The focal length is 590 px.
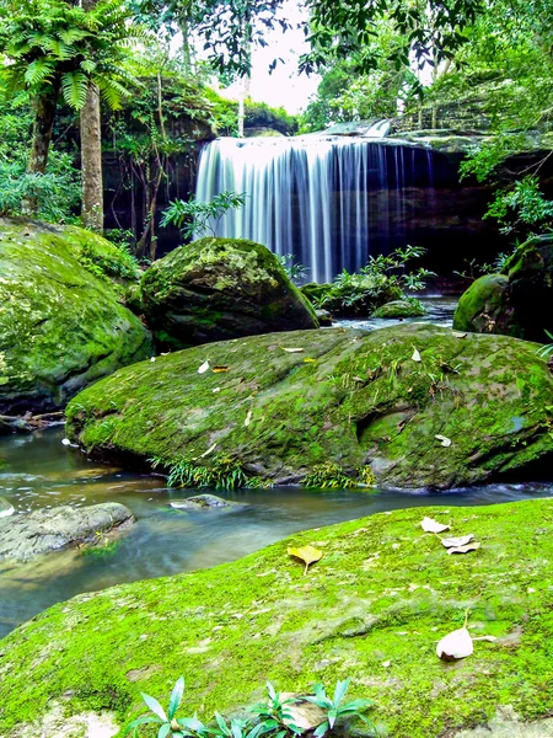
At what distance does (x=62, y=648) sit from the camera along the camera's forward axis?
1.56m

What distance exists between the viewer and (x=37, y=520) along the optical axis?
10.2 ft

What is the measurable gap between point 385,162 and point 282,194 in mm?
2992

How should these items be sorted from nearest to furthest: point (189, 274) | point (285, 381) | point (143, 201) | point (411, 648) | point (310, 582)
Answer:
point (411, 648)
point (310, 582)
point (285, 381)
point (189, 274)
point (143, 201)

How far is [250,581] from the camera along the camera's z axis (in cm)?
174

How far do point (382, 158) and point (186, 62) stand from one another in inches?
349

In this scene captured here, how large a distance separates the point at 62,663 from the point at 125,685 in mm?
244

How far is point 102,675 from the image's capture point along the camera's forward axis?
1390 mm

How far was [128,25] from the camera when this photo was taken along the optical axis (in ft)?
30.8

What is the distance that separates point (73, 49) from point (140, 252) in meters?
8.00

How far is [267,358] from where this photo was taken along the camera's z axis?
4.97 metres

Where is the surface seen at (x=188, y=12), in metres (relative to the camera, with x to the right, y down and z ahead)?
(-0.70, -2.84, 4.68)

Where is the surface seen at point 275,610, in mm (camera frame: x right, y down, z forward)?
(-2, 626, 1520)

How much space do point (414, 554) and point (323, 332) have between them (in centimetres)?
380

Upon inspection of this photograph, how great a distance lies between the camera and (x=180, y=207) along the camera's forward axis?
9.75 m

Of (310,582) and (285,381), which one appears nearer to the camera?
(310,582)

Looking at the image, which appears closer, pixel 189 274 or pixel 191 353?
pixel 191 353

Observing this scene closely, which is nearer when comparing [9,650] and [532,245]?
[9,650]

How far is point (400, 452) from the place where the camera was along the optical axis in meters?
3.86

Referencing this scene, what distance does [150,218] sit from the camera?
1521 cm

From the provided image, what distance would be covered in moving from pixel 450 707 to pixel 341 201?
1676 cm

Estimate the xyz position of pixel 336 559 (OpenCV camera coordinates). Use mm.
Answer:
(182, 581, 1792)

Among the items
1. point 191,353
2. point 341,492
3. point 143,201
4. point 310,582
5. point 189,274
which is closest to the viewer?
point 310,582
